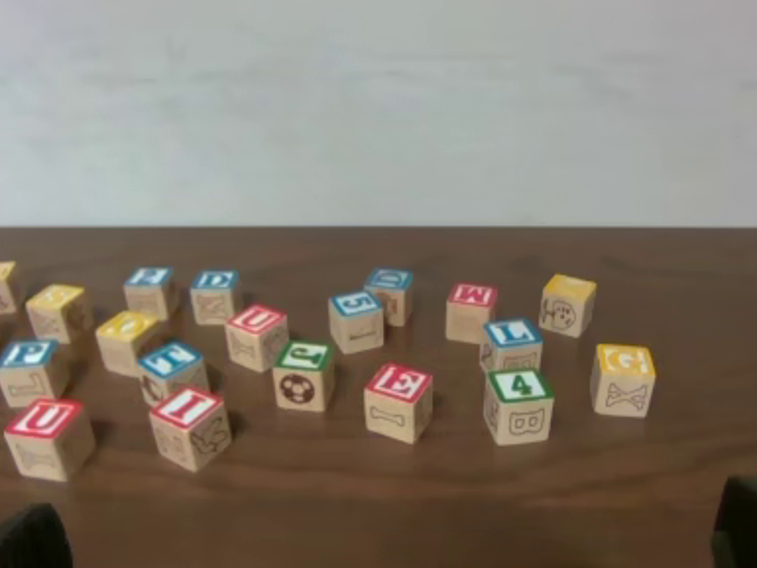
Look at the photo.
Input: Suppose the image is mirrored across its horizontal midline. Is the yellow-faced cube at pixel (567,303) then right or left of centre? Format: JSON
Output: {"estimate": "right"}
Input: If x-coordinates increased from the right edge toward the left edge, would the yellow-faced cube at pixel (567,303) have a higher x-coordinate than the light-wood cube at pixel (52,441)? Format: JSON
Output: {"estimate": "no"}
